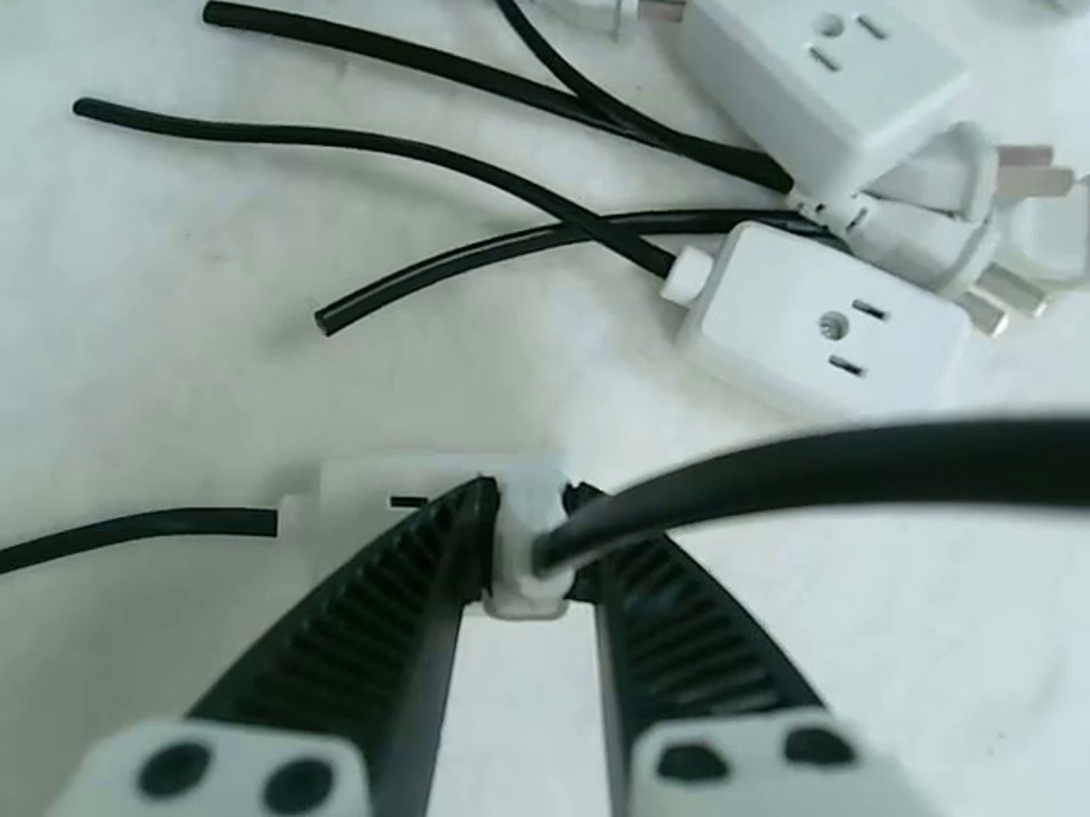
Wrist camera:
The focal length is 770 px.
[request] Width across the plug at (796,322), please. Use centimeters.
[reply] 3.0
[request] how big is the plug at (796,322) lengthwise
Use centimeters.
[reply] 5.3
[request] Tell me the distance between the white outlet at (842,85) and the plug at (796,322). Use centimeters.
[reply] 4.0
